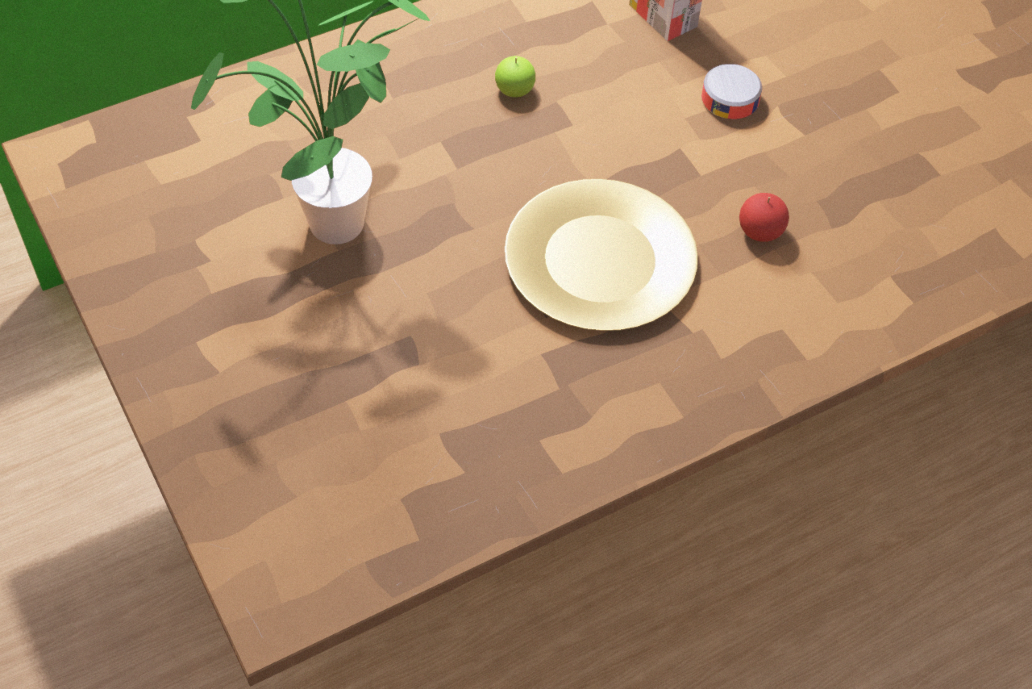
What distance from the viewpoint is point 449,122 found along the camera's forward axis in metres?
2.085

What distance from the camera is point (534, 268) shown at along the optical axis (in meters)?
1.924

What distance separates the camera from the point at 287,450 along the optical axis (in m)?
1.763

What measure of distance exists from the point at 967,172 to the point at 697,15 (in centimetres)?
46.7

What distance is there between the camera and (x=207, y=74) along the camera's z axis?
1647 millimetres

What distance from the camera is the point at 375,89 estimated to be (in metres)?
1.738

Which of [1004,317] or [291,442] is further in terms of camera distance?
[1004,317]

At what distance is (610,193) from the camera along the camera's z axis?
2.000 m

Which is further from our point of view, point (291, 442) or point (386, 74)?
point (386, 74)

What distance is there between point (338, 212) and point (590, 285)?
345 mm

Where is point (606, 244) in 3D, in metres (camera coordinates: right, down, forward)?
(0.123, -0.135, 1.959)

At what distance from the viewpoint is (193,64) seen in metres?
2.480

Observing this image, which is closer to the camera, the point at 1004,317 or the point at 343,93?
the point at 343,93

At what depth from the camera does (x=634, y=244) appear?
196.1 cm

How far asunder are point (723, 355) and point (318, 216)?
21.91 inches

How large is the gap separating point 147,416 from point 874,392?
1404 millimetres

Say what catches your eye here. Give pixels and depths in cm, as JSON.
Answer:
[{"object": "plate", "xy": [601, 254], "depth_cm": 194.9}]

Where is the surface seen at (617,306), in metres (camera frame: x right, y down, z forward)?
(0.133, -0.049, 1.894)
